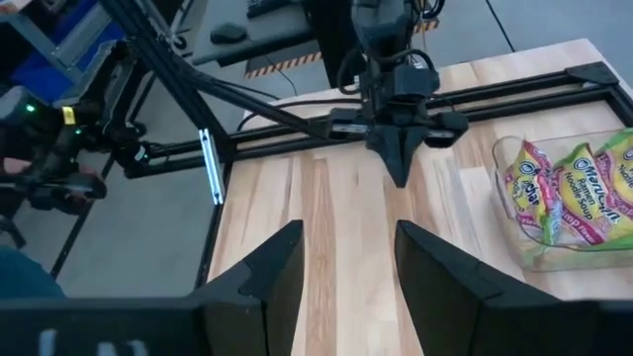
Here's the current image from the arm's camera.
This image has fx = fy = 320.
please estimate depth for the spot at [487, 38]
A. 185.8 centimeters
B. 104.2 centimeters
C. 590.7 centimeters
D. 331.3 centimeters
A

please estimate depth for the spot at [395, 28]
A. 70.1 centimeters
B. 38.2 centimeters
B

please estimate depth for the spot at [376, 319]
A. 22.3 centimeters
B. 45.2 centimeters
B

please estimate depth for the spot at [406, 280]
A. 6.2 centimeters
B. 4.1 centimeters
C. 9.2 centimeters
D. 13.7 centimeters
C

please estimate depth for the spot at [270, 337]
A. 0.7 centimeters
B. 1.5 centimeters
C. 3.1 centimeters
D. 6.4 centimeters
D

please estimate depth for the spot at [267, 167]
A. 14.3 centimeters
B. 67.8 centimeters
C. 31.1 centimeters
B

